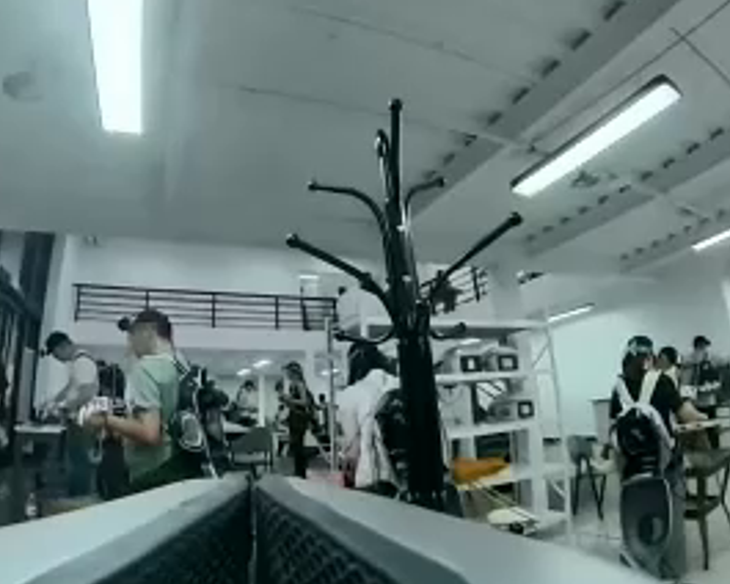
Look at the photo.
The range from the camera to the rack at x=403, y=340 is 2.2 ft.
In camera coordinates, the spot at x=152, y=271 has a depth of 13.3 ft.
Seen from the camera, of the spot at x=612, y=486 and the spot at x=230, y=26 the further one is the spot at x=612, y=486.
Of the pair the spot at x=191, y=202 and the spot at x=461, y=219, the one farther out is the spot at x=461, y=219.
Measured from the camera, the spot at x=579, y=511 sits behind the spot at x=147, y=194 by 3.3 ft.
